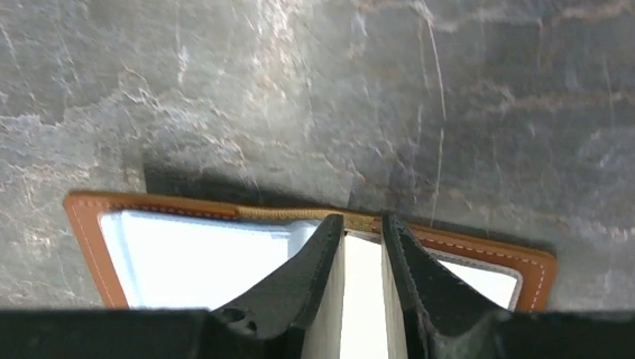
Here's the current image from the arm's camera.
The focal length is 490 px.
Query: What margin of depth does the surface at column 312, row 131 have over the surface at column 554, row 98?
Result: 2.9 centimetres
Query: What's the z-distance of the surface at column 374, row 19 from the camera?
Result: 12.1 centimetres
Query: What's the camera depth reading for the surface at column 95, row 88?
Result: 16.4 centimetres
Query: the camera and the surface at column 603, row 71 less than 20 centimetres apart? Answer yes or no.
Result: Yes
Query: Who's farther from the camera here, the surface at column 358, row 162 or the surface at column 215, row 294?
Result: The surface at column 215, row 294
